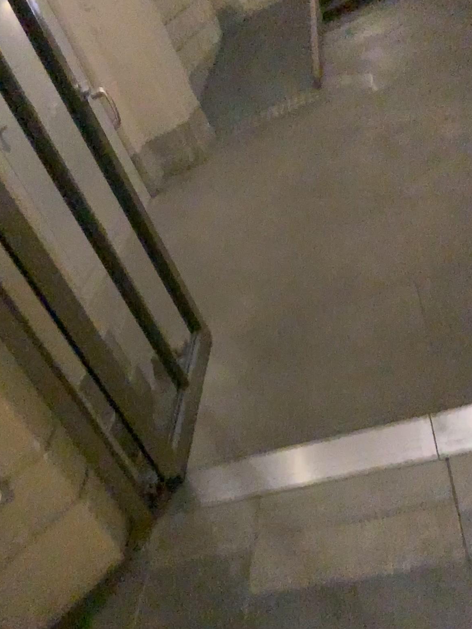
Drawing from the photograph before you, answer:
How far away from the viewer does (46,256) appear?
168 centimetres

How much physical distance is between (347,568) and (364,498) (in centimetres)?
20

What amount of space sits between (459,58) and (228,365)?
3427mm

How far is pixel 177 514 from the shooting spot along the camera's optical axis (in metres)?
1.83

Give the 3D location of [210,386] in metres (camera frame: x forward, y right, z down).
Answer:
(2.33, -0.09, 0.26)

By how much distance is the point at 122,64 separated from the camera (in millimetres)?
4676

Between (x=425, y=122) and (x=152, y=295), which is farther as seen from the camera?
(x=425, y=122)

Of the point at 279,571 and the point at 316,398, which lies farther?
the point at 316,398

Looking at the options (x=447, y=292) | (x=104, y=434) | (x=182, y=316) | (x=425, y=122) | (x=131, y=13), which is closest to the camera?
(x=104, y=434)

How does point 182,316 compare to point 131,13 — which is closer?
point 182,316

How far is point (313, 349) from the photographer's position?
2.26 metres

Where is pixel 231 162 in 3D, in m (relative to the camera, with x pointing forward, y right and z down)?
(4.79, -0.03, -1.13)

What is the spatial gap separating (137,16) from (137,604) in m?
4.26

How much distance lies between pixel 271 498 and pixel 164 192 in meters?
3.38

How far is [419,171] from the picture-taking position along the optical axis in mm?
3208

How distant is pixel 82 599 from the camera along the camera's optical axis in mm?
1706

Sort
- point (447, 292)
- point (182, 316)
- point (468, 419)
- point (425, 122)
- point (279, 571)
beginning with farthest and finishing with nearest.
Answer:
point (425, 122), point (182, 316), point (447, 292), point (468, 419), point (279, 571)

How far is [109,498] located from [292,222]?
1.96 metres

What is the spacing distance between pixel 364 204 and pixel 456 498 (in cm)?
192

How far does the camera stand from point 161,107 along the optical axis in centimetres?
491

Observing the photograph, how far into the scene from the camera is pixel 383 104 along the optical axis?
4.46 metres

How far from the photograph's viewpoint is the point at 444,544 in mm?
1400

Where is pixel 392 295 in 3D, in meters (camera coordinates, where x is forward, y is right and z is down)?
(2.35, 0.57, -0.07)
